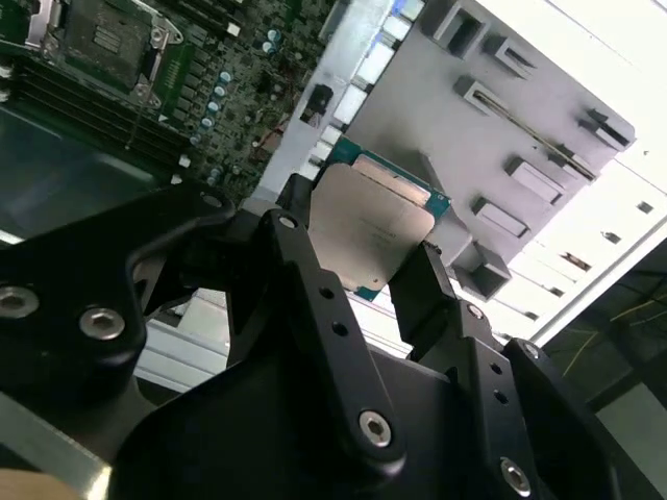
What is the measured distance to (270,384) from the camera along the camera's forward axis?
7.2 centimetres

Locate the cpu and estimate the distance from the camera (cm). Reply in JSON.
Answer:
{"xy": [370, 223], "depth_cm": 14.7}

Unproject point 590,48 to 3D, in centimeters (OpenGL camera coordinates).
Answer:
(20.9, 16.1, -33.0)

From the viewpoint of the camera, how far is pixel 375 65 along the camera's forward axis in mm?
339

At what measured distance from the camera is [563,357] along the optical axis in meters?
1.598

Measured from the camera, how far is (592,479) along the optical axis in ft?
0.277

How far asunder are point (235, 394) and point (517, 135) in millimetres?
366

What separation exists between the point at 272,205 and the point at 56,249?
6.7 cm

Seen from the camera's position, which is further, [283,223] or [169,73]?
[169,73]

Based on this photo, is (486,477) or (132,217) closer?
(486,477)

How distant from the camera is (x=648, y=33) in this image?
1.068 ft

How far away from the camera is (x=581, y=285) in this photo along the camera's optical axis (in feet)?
1.482

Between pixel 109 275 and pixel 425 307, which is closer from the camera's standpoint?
pixel 109 275

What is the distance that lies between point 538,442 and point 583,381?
193.0cm

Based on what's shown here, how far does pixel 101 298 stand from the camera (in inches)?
2.60

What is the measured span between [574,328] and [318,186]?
5.480ft

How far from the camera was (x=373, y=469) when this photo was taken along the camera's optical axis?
0.058 m

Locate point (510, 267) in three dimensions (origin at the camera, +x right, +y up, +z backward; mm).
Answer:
(191, -22, -441)
